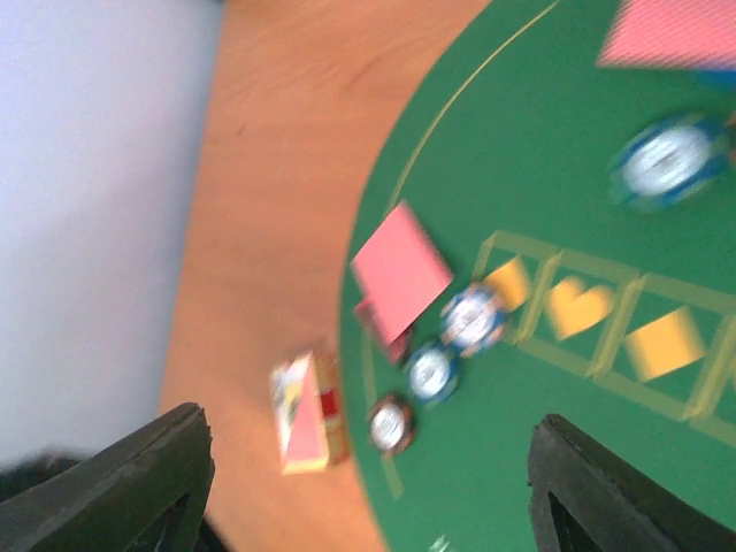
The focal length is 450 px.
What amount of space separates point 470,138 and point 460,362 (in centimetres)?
15.2

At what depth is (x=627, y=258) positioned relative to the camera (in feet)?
0.760

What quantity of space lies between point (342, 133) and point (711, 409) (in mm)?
333

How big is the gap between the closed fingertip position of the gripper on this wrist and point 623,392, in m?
0.187

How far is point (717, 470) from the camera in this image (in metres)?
0.199

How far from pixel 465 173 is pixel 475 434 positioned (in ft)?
0.567

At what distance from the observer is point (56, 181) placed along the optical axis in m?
0.572

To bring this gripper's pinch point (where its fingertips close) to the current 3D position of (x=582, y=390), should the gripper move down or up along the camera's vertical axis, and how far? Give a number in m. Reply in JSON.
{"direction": "down", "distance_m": 0.029}

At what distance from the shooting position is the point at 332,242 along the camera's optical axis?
1.335ft

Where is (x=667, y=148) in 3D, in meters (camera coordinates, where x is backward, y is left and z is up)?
(-0.210, -0.140, 0.059)

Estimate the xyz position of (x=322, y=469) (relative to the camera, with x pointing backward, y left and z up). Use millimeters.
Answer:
(-393, 40, -170)

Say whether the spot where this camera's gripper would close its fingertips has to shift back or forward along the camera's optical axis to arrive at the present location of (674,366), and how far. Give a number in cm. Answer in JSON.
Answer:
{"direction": "forward", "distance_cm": 11.8}

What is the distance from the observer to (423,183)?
33.4 cm

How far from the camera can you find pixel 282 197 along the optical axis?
472 mm

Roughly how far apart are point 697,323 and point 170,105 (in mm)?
674

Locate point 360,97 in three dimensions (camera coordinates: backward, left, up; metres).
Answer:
(-0.396, 0.007, 0.157)

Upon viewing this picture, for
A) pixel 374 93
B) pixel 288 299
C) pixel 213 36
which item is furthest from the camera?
pixel 213 36

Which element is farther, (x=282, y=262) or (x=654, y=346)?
(x=282, y=262)

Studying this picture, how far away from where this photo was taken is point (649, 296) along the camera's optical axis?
22.3cm

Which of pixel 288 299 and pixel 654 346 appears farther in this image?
pixel 288 299

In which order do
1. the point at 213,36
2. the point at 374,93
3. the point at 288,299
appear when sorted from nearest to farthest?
the point at 374,93
the point at 288,299
the point at 213,36

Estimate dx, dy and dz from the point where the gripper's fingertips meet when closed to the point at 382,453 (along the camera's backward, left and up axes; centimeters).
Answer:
(-24.6, -0.9, -10.2)

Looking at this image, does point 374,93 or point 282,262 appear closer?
point 374,93

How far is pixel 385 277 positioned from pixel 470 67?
0.161 meters

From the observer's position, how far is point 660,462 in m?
0.214

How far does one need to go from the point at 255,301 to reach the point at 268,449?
154mm

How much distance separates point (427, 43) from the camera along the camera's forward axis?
0.344m
